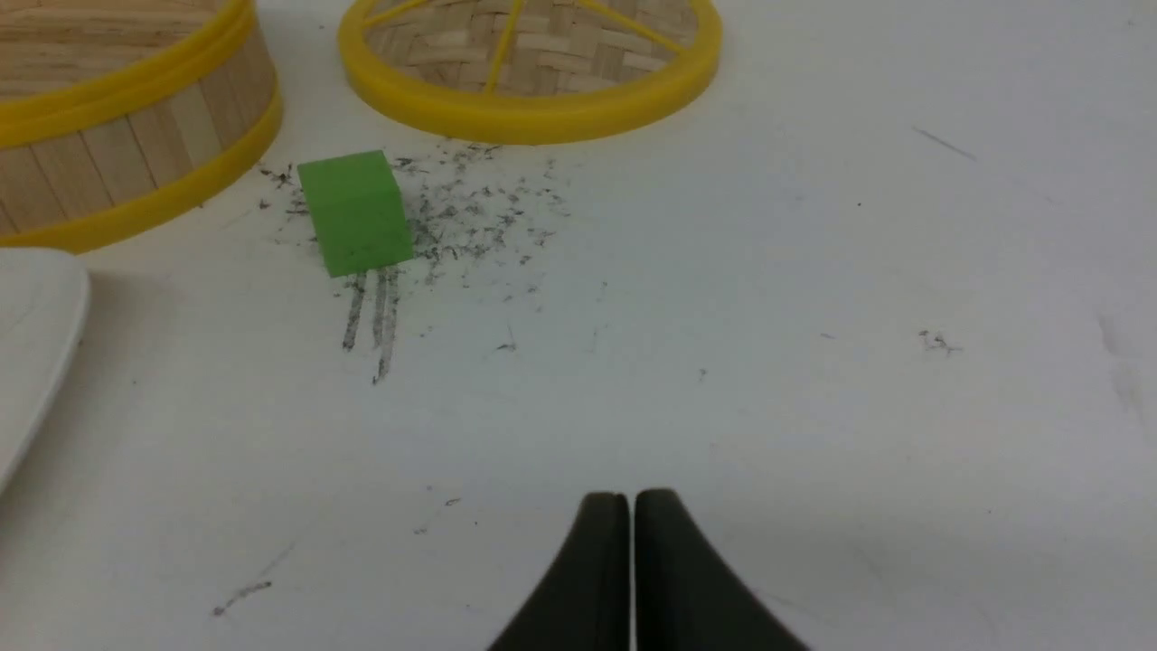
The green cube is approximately 3.5 cm in width.
